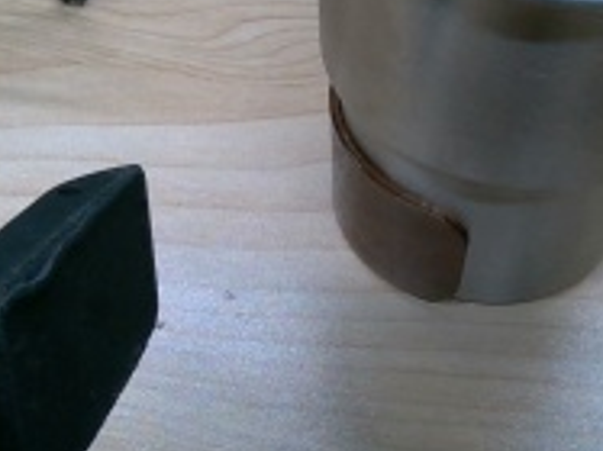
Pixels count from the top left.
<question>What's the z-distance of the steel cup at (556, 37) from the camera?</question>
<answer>approx. 3.1 in</answer>
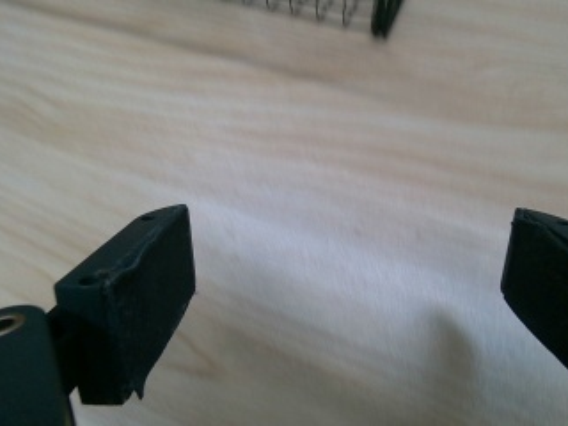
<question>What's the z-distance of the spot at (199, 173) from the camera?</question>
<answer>approx. 5.6 in</answer>
